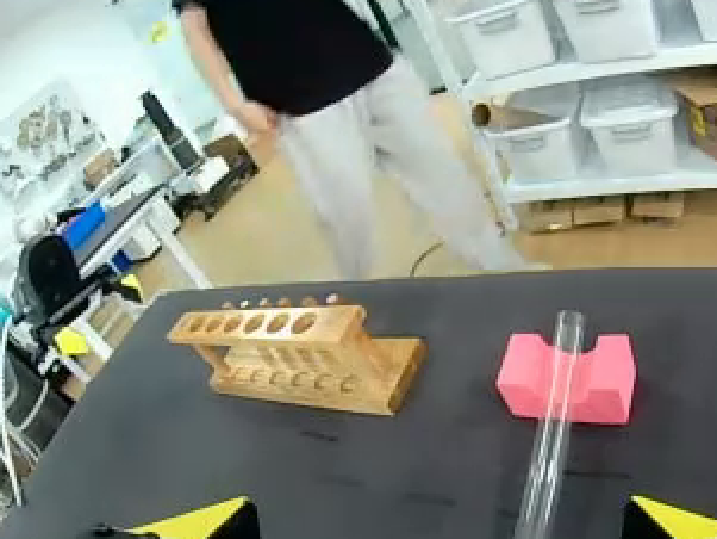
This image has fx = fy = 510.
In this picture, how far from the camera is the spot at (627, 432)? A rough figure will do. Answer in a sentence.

The depth of the spot at (627, 432) is 26 centimetres.

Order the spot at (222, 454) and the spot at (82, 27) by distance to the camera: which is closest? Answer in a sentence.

Out of the spot at (222, 454) and the spot at (82, 27), closest to the camera is the spot at (222, 454).

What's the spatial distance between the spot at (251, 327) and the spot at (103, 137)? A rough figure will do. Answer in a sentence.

In the real scene, the spot at (251, 327) and the spot at (103, 137) are separated by 511 centimetres, point to point.

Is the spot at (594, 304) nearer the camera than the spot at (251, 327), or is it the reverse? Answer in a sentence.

Between the spot at (594, 304) and the spot at (251, 327), the one closer to the camera is the spot at (594, 304).

